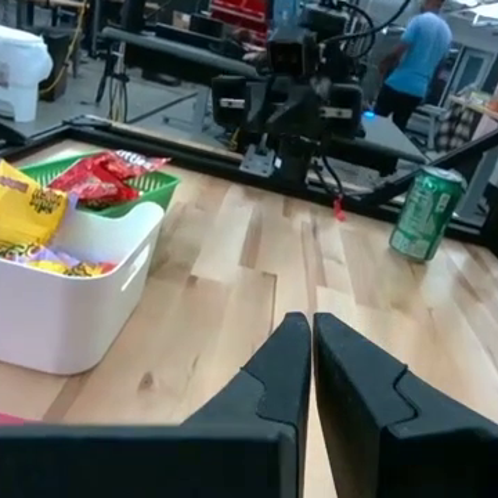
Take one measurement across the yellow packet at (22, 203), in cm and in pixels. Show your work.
Actual span ≈ 5.3 cm
Endpoints: (2, 242), (35, 181)
Span in pixels = √((35 − 2)² + (242 − 181)²) = 69 px
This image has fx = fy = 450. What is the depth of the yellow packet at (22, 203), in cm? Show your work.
Depth = focal length × actual span ÷ span in pixels = 450 × 5.3 ÷ 69 = 34.6 cm
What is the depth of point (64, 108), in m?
3.87
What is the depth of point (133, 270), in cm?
31.9
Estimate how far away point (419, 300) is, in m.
0.52
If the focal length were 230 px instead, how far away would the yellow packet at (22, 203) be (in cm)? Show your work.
Depth = focal length × actual span ÷ span in pixels = 230 × 5.3 ÷ 69 = 17.7 cm
